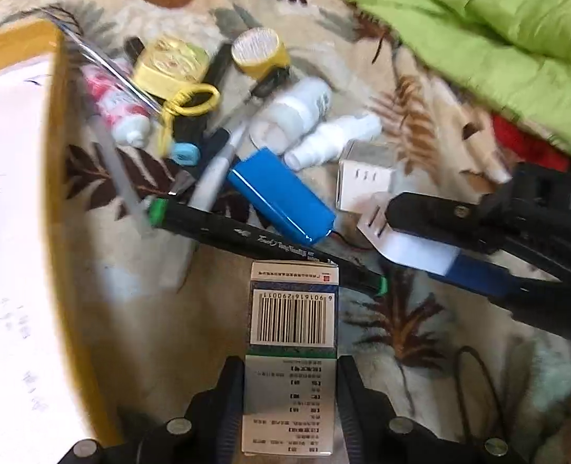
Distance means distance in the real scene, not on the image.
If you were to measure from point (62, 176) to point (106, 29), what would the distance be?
0.558 ft

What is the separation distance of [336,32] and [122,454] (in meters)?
0.447

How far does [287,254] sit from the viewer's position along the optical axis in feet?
0.532

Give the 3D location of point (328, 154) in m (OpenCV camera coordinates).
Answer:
(0.031, -0.056, 0.227)

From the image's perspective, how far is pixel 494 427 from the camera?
188mm

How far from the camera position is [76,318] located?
0.139 meters

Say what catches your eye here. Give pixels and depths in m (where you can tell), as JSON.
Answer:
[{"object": "barcode", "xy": [293, 339], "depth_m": 0.113}, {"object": "black marker", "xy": [251, 239], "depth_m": 0.161}, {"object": "yellow-rimmed white tray", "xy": [61, 187], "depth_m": 0.165}, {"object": "blue battery pack", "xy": [283, 203], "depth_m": 0.182}, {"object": "green cloth", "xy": [530, 29]}, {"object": "yellow cap", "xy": [259, 50], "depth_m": 0.228}]

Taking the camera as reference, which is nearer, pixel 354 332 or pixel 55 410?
pixel 55 410

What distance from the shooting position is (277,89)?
0.233 m

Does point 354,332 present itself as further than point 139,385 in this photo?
Yes

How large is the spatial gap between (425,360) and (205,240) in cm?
16.8

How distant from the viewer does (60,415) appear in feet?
0.363

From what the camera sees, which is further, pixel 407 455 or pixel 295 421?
pixel 295 421

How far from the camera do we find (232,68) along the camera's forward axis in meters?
0.237

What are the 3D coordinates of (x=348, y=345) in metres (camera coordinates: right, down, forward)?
(0.038, 0.067, 0.183)

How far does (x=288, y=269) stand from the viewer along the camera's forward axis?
4.87 inches

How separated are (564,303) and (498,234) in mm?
72

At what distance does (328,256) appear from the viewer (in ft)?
0.559
